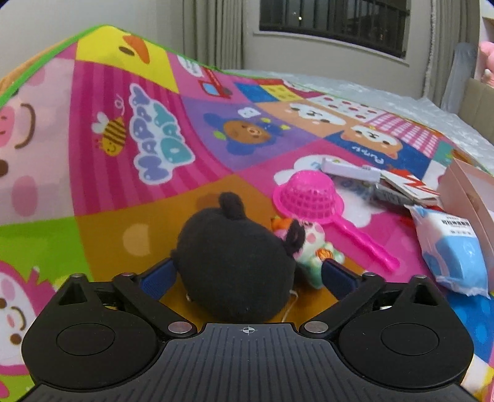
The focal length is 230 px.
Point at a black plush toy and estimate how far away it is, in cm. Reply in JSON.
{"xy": [235, 260], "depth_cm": 12.8}
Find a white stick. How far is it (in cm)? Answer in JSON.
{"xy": [349, 167], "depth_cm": 26.4}
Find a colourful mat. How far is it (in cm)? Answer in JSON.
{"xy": [154, 130], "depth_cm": 27.6}
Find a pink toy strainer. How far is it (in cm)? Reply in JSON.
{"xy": [309, 198], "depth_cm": 23.0}
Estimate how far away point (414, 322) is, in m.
0.052
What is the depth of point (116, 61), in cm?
23.2
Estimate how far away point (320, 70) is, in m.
1.696
